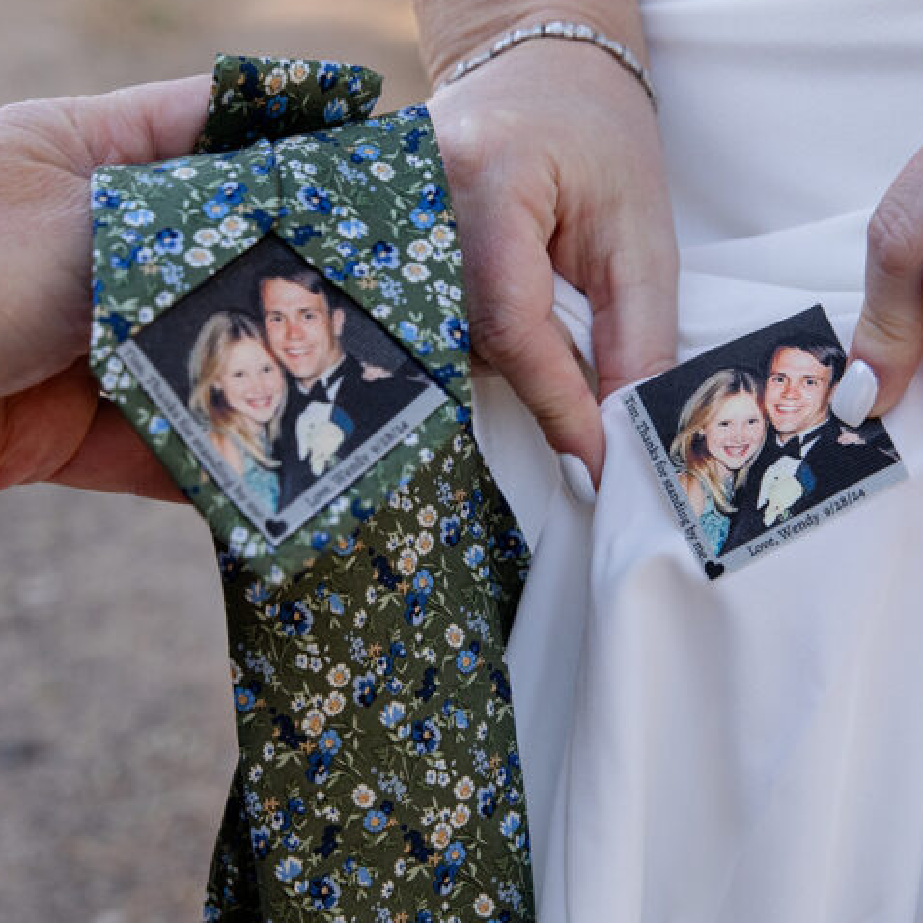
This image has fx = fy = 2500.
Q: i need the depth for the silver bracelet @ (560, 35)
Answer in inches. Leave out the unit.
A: 23.0
